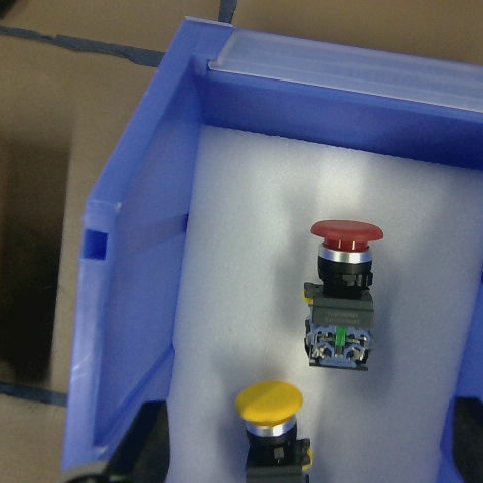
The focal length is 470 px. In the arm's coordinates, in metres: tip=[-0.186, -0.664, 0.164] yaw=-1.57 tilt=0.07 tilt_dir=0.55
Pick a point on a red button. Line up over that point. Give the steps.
Red button: pixel (344, 235)
Spot straight below the gripper: (303, 339)
Offset right in the image ~ 0.022 m
Offset up in the image ~ 0.056 m
Image right, in the arm's axes = (cos(yaw), sin(yaw)) = (cos(-1.57), sin(-1.57)) = (0.001, -1.000)
Image up, in the arm's axes = (-sin(yaw), cos(yaw)) = (1.000, 0.001)
Move = offset right * image right + offset up * image up = 0.022 * (0.001, -1.000) + 0.056 * (1.000, 0.001) = (0.056, -0.022) m
Target = tip + move = (-0.186, -0.664) + (0.056, -0.022) = (-0.130, -0.686) m
Distance to move = sqrt(0.056**2 + (-0.022)**2) = 0.060 m
Lined up already (within 0.02 m)? 0.060 >= 0.02, so no
